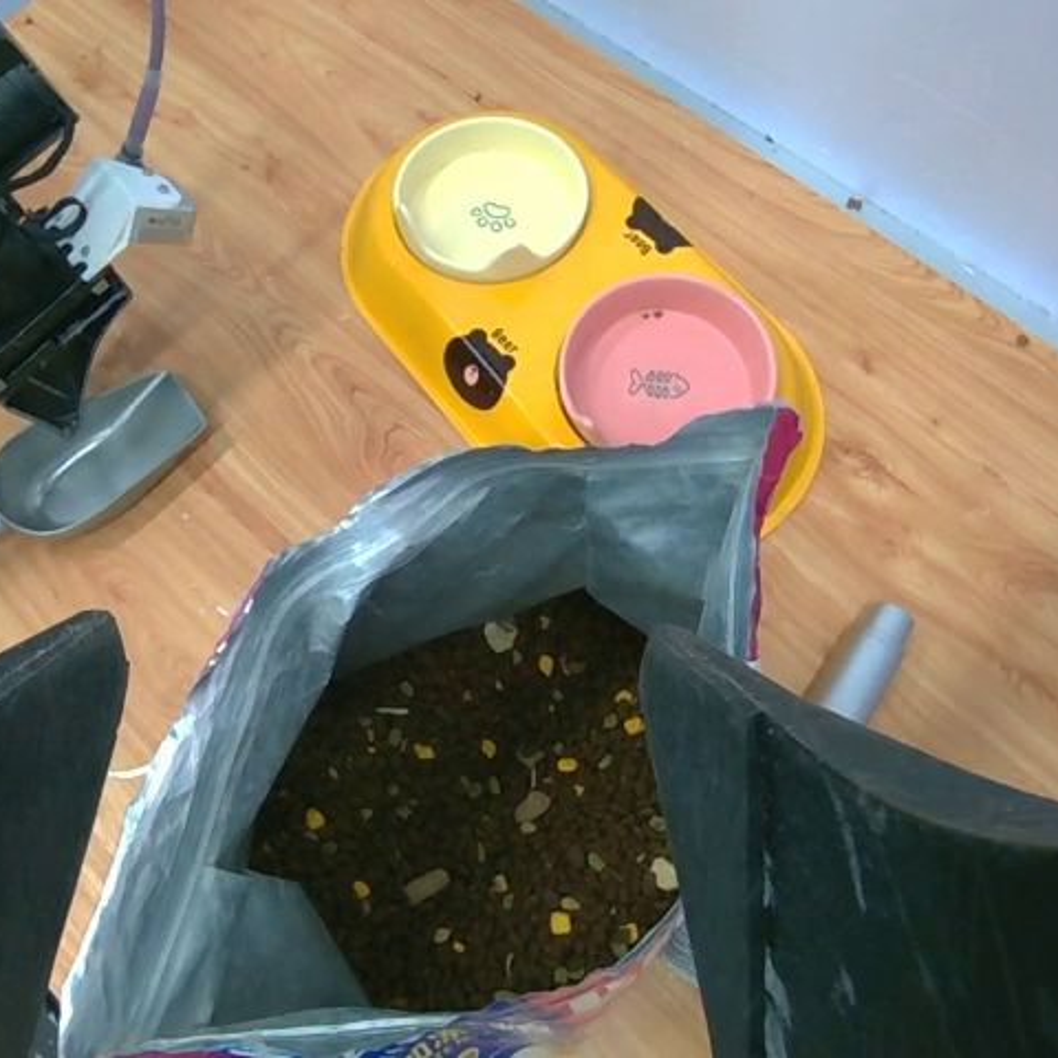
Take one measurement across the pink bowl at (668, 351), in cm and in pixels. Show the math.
Actual size ≈ 12.8 cm
Opposite edges: (560, 393), (758, 317)
Size in the image = √((758 - 560)² + (393 - 317)²) = 212 px
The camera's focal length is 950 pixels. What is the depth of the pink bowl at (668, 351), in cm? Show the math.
Distance from the camera = focal length · actual size / size in the image = 950 · 12.8 / 212 = 57.4 cm
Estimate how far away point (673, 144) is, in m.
0.685
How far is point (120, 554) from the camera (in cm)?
60.7
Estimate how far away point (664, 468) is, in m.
0.294
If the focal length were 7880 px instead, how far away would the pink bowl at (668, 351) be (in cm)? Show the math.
Distance from the camera = focal length · actual size / size in the image = 7880 · 12.8 / 212 = 475.8 cm
